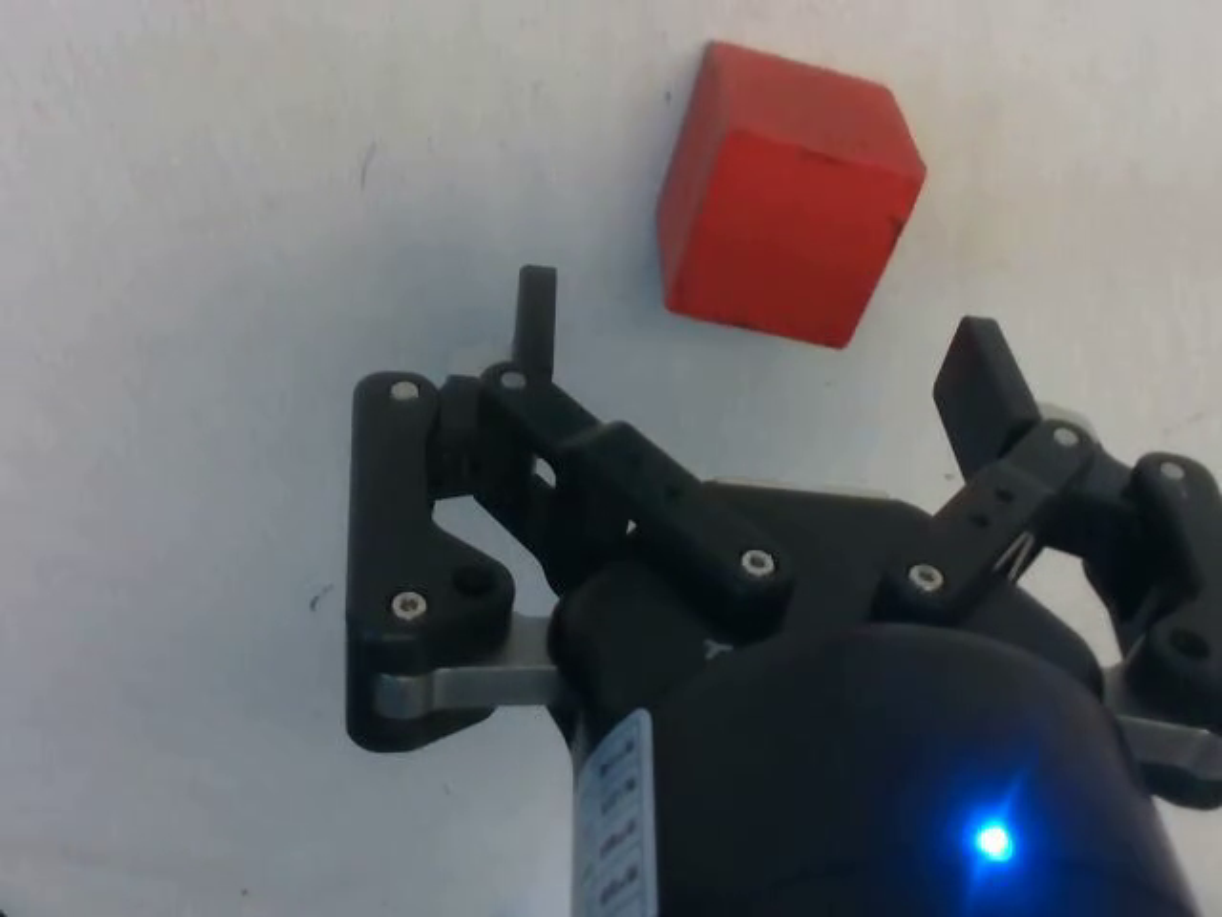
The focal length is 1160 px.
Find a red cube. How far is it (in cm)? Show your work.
Location: (787, 197)
Opposite edges: (752, 328), (826, 69)
Span in the image = sqrt((826 - 752)^2 + (328 - 69)^2) = 269 px
True span: about 6.6 cm
Depth = focal length * true span / span in the image = 1160 * 6.6 / 269 = 28.5 cm
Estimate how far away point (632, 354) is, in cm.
35.2
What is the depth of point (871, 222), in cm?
26.4
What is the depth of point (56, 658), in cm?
44.0
